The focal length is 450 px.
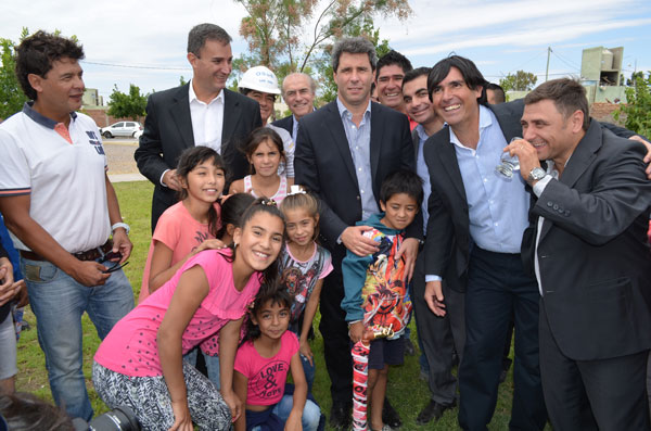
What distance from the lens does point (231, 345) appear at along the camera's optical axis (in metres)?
2.91

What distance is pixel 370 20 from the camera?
18.3 m

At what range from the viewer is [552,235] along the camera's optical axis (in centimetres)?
259

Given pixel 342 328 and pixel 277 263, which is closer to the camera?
pixel 277 263

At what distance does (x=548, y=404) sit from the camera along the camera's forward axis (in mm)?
2912

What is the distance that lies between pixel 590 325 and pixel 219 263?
2.13 meters

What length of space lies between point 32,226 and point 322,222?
1.97m

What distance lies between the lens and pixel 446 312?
3855 millimetres

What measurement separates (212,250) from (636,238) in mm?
2381

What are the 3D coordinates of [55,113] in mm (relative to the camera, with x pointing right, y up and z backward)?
(-1830, 692, -3029)

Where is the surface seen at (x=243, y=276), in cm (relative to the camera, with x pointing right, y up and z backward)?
(-51, -38, -277)

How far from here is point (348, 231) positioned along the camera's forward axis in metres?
3.35

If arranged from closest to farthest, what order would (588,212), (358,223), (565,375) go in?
(588,212)
(565,375)
(358,223)

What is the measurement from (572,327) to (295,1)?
18177 millimetres

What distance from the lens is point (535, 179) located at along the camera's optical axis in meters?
2.42

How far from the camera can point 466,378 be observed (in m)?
3.44

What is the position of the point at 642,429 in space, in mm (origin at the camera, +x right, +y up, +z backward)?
(1822, -1227, -2562)

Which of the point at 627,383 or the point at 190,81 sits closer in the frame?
the point at 627,383

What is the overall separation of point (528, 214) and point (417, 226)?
2.98ft

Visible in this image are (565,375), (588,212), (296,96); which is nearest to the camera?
(588,212)

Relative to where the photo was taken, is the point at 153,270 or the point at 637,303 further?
the point at 153,270

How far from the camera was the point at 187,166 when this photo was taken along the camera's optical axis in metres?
3.25

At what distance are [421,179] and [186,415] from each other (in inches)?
92.2
